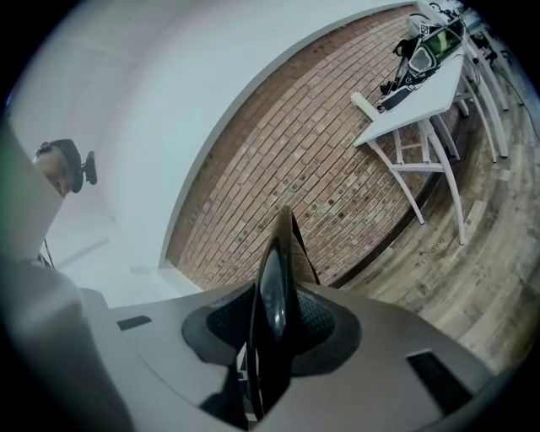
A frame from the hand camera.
**Question:** How far off is the spot at pixel column 321, row 298 from whoever took this picture? Give it in centimetres. Digits only.
**Answer:** 7.2

**Question:** Say which is more distant from the camera: the spot at pixel column 192, row 262 or the spot at pixel column 364, row 203.
**Answer:** spot at pixel column 192, row 262

**Question:** Distance, the spot at pixel column 180, row 291 to the spot at pixel column 201, row 216? Give it in centimetres. Digits only.
**Answer:** 84.7

**Question:** Tell me if the spot at pixel column 313, row 223 is nearer to the camera than 60 centimeters. Reply YES or NO.
**Answer:** NO

